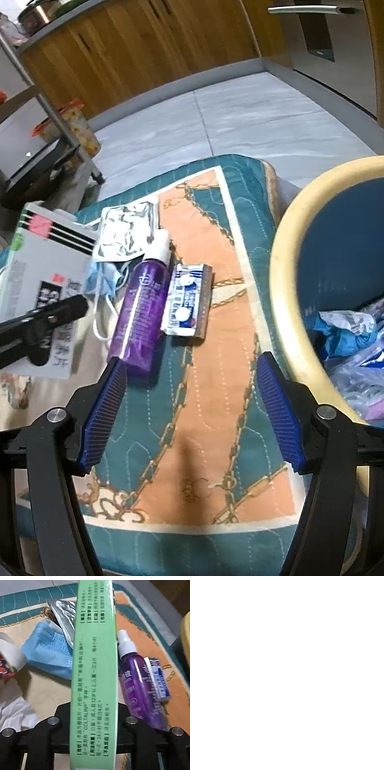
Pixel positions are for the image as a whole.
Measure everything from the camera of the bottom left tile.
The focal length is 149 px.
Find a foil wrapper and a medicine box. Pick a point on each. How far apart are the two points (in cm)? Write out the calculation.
Foil wrapper: pixel (63, 614), depth ~ 17.3 cm
Medicine box: pixel (94, 667), depth ~ 6.0 cm
Gap across the image ~ 6.5 cm
Depth gap = 17.3 - 6.0 = 11.3 cm
Straight-line distance = sqrt(gap across the image**2 + depth gap**2) = sqrt(6.5**2 + 11.3**2) = 13.0 cm
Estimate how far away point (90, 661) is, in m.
0.06
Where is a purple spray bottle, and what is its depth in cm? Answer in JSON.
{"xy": [138, 681], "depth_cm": 14.5}
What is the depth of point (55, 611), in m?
0.17
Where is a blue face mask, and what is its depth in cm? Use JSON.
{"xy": [49, 652], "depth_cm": 14.2}
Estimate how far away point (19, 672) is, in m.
0.15
